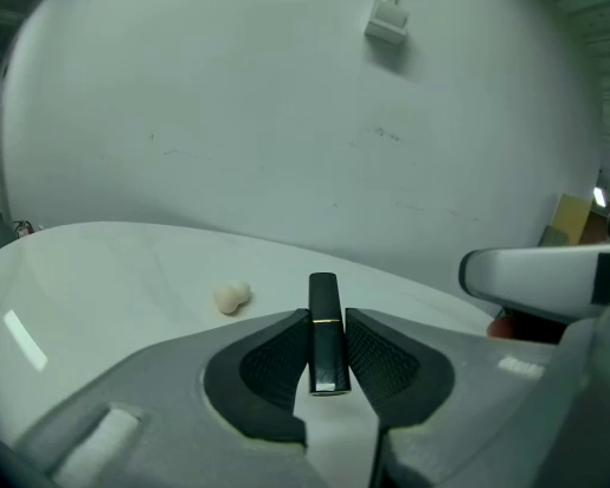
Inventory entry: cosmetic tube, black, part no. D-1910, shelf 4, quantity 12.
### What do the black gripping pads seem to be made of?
They seem to be made of textured rubber or a similar soft plastic.

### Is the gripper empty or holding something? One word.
Holding

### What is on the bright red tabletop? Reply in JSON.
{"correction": "The tabletop is white, not bright red.", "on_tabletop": "a small beige rounded object"}

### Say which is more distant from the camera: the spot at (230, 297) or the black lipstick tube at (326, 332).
the spot at (230, 297)

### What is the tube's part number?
The tube's part number is D-1910.

